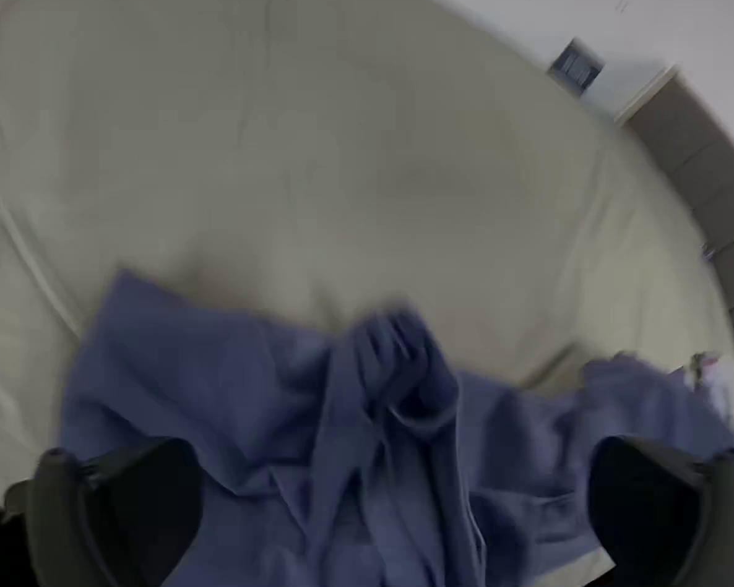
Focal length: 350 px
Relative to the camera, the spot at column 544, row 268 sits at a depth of 342 mm.
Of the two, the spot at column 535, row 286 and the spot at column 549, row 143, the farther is the spot at column 549, row 143.
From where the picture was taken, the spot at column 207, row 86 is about 233 mm away.
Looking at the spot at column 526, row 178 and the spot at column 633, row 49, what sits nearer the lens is the spot at column 526, row 178.
